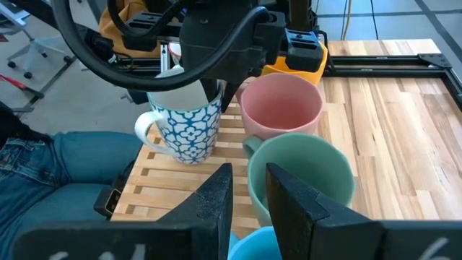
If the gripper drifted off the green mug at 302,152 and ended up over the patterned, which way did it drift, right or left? left
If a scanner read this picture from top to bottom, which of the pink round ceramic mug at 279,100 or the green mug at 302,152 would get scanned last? the green mug
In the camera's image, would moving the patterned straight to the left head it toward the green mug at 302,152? no
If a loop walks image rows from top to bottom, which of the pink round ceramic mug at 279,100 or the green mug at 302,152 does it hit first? the pink round ceramic mug
